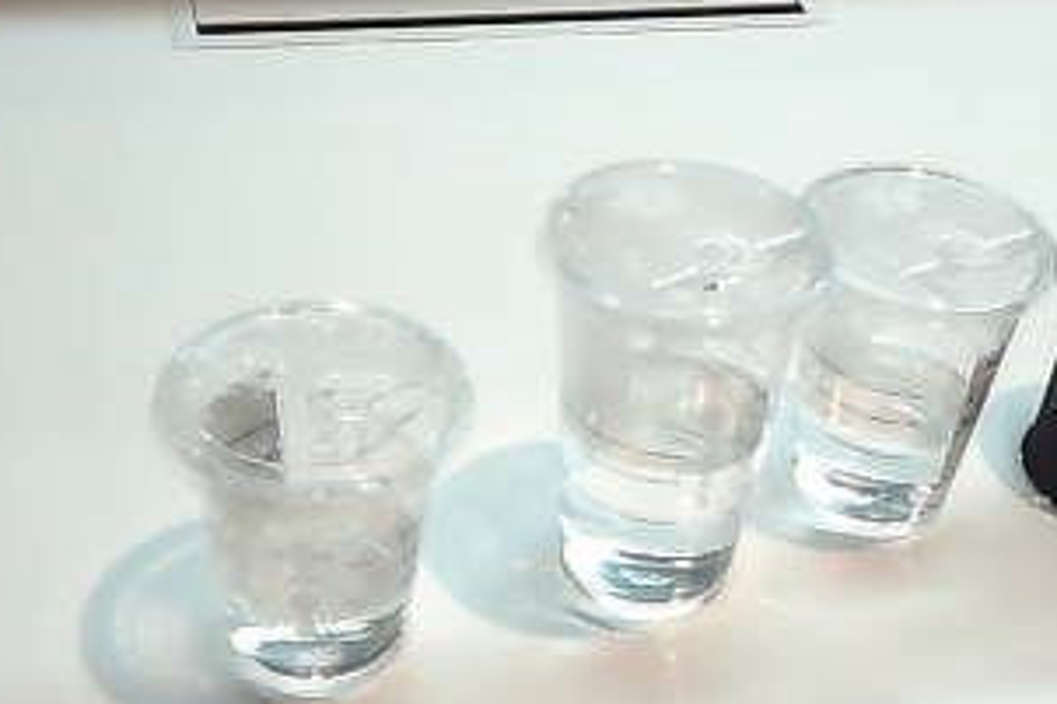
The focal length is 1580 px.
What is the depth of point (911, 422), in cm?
58.2
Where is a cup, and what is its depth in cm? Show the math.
Location: (313, 415)
Opposite edges: (281, 305), (389, 656)
Size in the image = √((389 - 281)² + (656 - 305)²) = 367 px
True size ≈ 12.3 cm
Depth = focal length × true size / size in the image = 1580 × 12.3 / 367 = 53.0 cm
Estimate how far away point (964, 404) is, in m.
0.59
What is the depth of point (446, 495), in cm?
61.6
